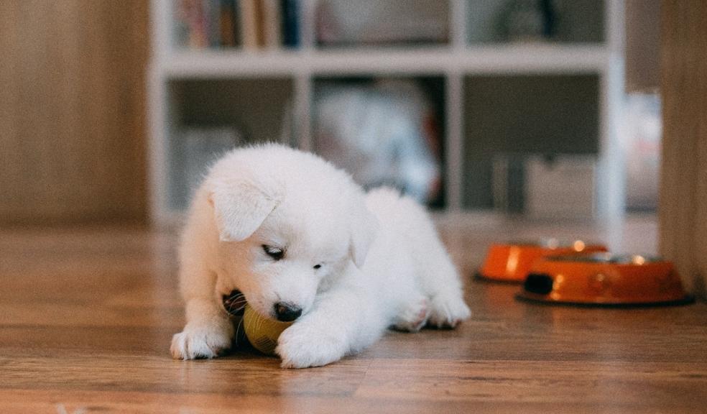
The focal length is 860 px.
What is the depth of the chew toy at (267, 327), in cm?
136.9
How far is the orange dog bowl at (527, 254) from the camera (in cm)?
240.0
